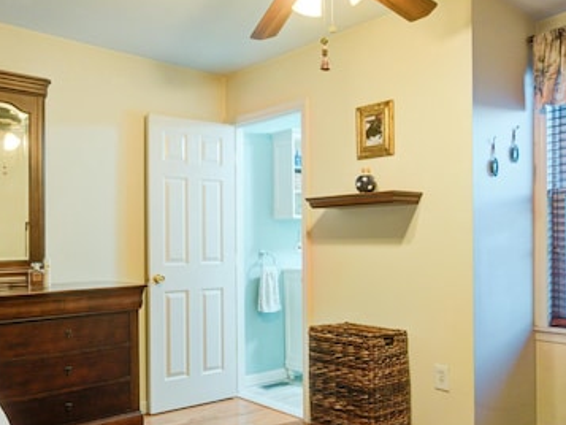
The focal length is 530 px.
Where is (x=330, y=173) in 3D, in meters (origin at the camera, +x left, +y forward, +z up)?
(-0.28, 3.41, 0.24)

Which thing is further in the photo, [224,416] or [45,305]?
[224,416]

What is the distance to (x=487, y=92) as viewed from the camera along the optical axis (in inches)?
114

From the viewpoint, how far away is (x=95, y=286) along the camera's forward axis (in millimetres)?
2874

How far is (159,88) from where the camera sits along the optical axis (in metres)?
3.73

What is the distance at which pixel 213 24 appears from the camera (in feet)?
10.2

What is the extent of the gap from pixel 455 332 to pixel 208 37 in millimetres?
2194

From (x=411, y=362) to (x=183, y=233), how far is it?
1.70m

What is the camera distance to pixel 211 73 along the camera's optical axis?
4057 millimetres

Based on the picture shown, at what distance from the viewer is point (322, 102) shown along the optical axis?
3.46m

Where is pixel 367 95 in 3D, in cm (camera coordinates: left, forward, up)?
(-47, 323, 67)

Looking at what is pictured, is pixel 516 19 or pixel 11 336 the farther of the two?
pixel 516 19

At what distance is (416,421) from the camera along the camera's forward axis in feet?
9.70

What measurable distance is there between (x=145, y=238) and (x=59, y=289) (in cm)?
94

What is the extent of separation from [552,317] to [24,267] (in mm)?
3030

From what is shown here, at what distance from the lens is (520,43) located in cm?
315

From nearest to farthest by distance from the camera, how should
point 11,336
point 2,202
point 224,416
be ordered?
point 11,336 → point 2,202 → point 224,416

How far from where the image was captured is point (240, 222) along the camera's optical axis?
159 inches

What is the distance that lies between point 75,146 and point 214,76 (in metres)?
1.29

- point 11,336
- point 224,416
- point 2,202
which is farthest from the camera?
point 224,416

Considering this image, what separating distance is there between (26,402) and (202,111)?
7.78 feet

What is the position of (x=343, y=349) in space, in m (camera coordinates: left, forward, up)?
(-0.31, 2.86, -0.73)
